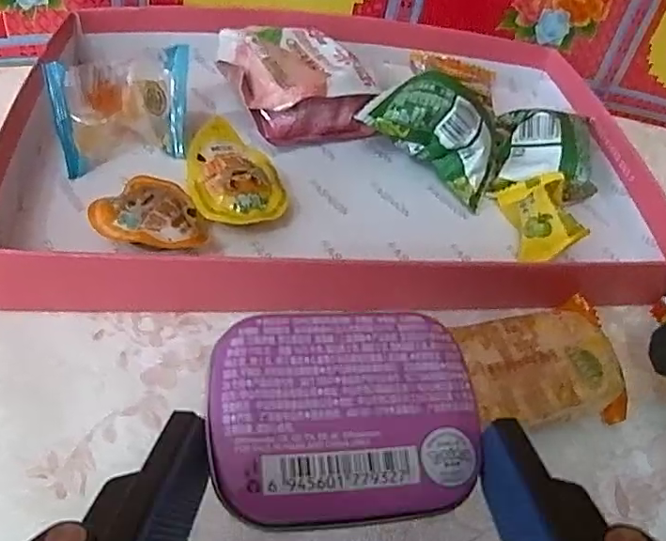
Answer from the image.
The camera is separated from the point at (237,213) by 20.3 centimeters.
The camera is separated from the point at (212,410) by 11.2 centimeters.
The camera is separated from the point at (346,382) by 11.8 centimeters.
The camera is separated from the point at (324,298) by 19.1 centimeters.
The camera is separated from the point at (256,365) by 11.7 centimeters.
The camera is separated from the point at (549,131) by 24.8 centimeters.
